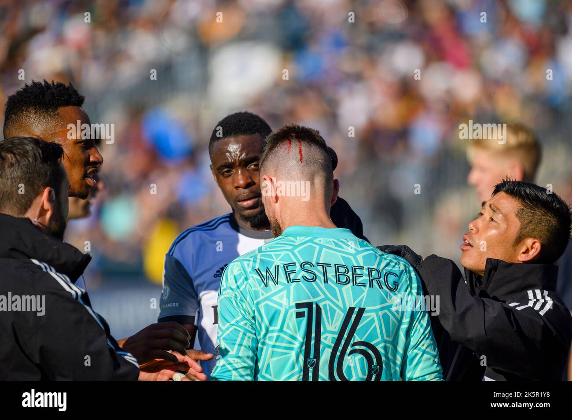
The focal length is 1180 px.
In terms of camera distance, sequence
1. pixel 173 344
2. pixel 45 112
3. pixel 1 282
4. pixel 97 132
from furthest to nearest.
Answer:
pixel 97 132 → pixel 45 112 → pixel 173 344 → pixel 1 282

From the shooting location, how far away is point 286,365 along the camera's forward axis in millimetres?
3414

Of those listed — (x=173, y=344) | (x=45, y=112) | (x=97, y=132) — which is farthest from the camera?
(x=97, y=132)

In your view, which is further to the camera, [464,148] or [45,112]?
[464,148]

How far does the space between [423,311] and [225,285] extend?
0.61m

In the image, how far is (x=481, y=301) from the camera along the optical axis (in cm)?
399

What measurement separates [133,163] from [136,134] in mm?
330

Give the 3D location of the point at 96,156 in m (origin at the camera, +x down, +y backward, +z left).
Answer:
(-0.26, -5.76, 0.93)

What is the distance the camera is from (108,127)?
1099 cm

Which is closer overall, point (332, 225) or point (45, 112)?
point (332, 225)

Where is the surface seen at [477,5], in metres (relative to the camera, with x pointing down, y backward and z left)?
(-2.05, -11.81, -1.92)

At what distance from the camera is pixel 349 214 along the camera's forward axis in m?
5.64

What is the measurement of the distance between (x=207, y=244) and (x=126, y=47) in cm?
537

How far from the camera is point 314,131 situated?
427 cm

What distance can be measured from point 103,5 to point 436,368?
28.1 ft

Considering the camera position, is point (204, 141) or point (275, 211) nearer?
point (275, 211)

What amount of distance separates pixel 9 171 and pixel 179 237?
8.61 feet

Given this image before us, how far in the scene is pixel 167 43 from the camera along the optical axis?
36.8 feet

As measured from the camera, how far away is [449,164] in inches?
416

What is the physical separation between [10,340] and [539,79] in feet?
28.4

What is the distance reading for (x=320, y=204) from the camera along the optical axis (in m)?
3.86

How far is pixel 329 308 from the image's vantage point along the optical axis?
136 inches

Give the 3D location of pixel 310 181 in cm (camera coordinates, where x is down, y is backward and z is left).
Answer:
(-10, -390, -8)
